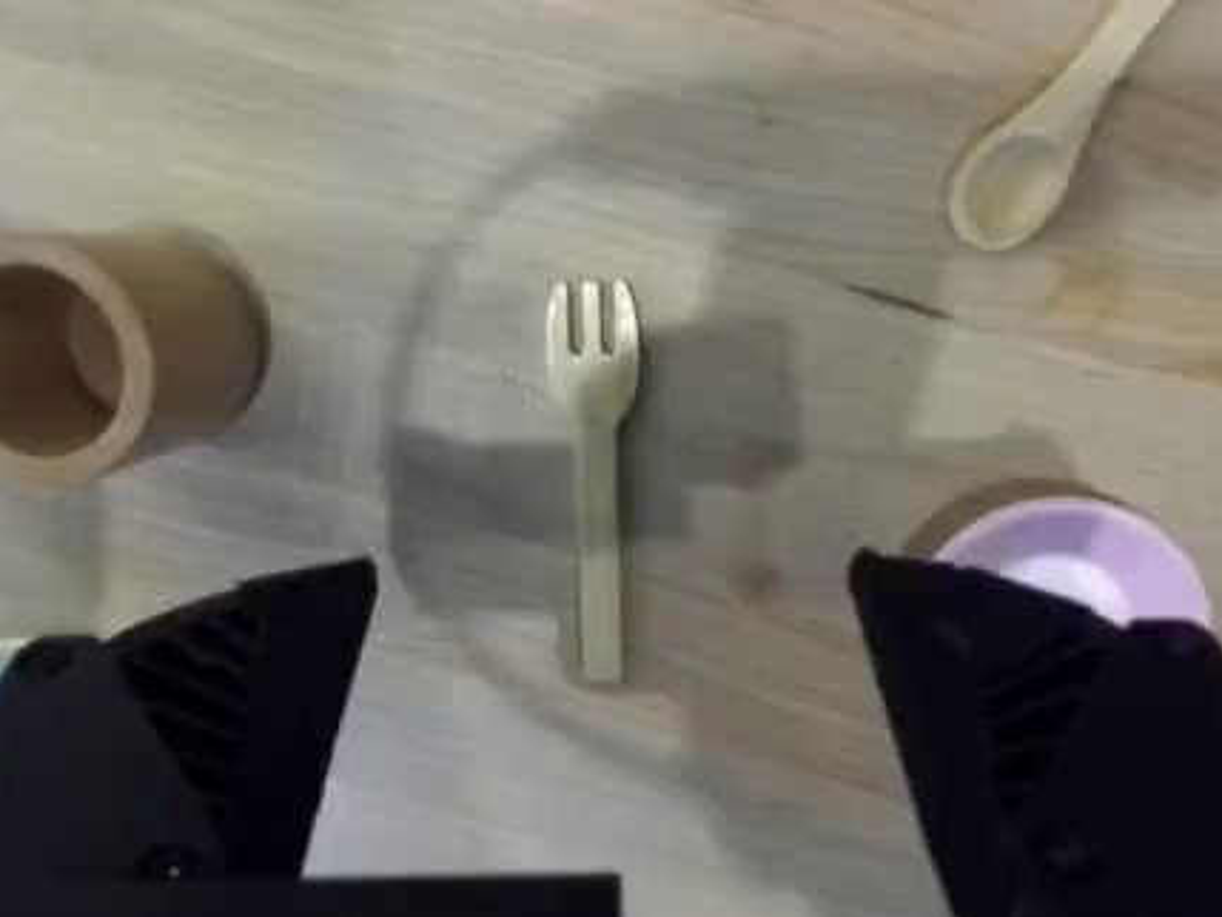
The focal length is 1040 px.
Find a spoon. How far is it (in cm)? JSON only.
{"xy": [1009, 180], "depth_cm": 26.0}
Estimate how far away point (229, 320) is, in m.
0.274
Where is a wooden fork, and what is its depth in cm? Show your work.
Position in the image: (593, 323)
Endpoints: (593, 280), (593, 682)
Size in pixels = 682 - 280 = 402 px
Physical size ≈ 11.3 cm
Depth = focal length · physical size / size in pixels = 1040 · 11.3 / 402 = 29.2 cm
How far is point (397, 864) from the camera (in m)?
0.325
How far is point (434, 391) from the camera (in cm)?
29.0
